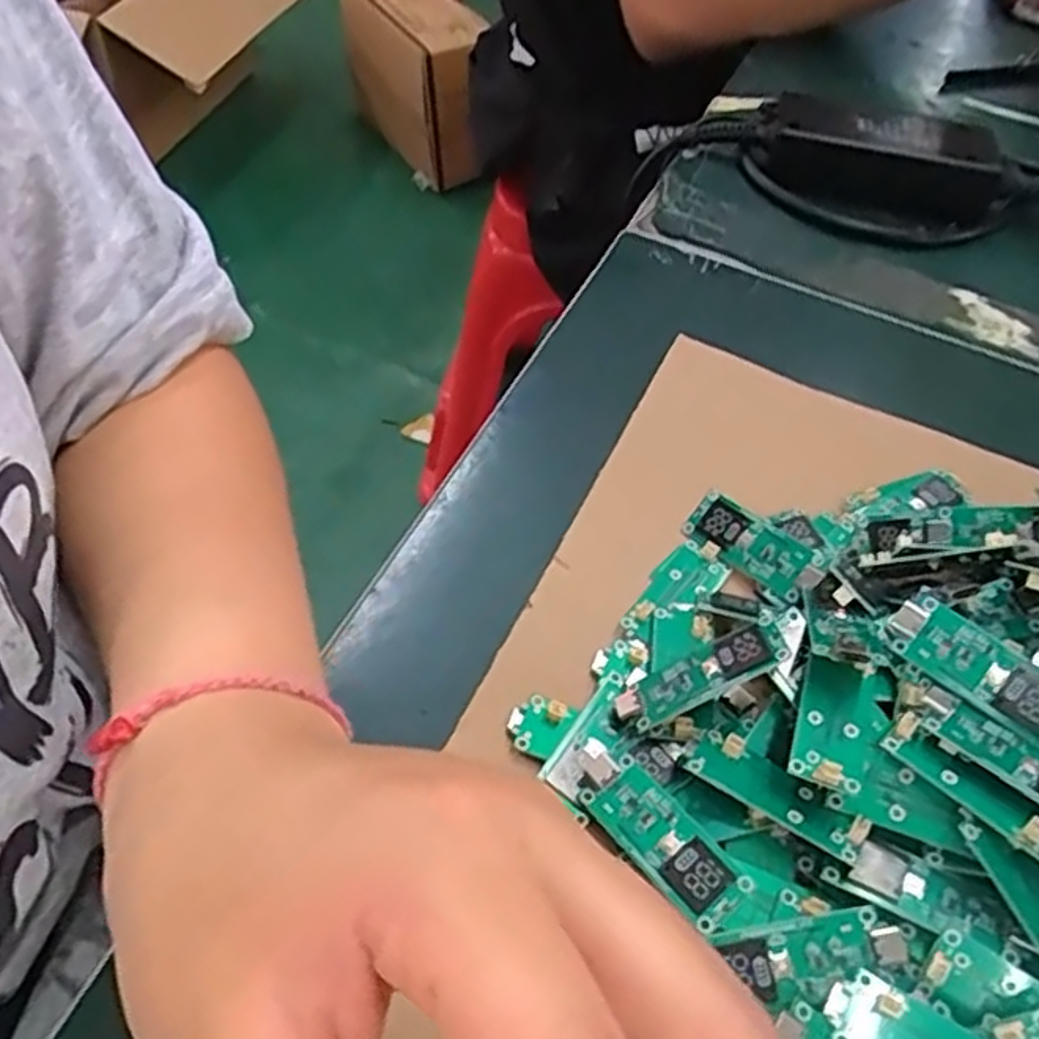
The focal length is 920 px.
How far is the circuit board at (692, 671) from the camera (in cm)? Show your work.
Endpoints: (618, 719), (783, 630)
Actual size ≈ 5.3 cm
Apparent size = sqrt((783 - 618)^2 + (719 - 630)^2) = 187 px
Distance = focal length * actual size / apparent size = 920 * 5.3 / 187 = 26.1 cm
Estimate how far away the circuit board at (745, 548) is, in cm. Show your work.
Endpoints: (697, 507), (813, 584)
Actual size ≈ 4.8 cm
Apparent size = sqrt((813 - 697)^2 + (584 - 507)^2) = 139 px
Distance = focal length * actual size / apparent size = 920 * 4.8 / 139 = 31.8 cm
